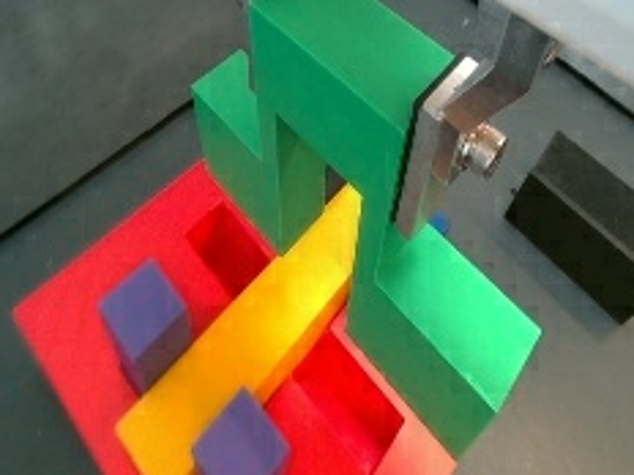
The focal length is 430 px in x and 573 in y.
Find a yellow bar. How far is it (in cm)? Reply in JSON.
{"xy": [269, 328], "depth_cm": 23.4}
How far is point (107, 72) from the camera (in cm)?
36.4
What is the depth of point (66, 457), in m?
0.265
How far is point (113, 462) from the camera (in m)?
0.218
